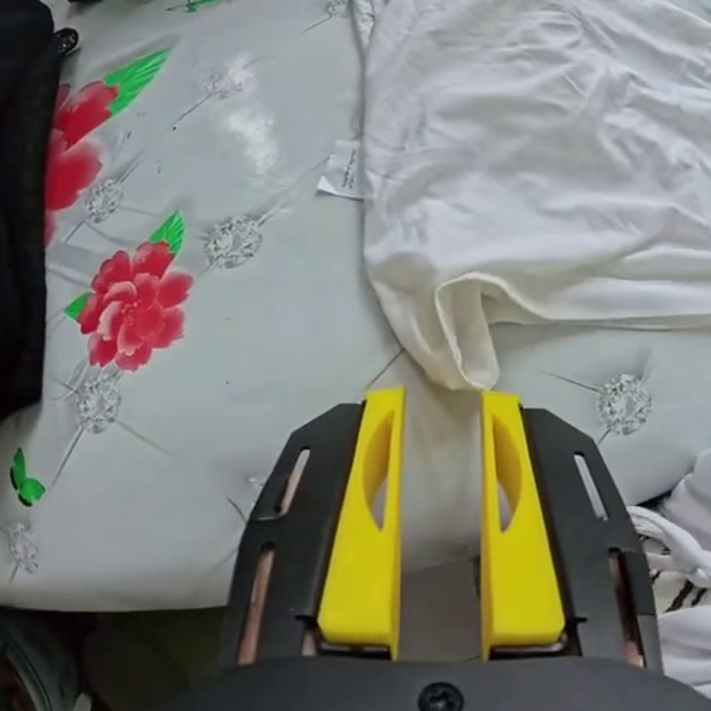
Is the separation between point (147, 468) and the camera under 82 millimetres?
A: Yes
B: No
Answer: B
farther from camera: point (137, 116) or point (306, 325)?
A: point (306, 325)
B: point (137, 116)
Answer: B
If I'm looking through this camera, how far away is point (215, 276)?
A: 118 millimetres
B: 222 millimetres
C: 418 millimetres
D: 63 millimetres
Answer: B
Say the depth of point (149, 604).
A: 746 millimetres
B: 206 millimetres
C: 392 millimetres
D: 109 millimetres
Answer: B
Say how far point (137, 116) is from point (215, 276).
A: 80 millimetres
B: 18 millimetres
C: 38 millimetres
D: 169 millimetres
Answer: D
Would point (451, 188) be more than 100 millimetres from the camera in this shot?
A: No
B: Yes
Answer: B
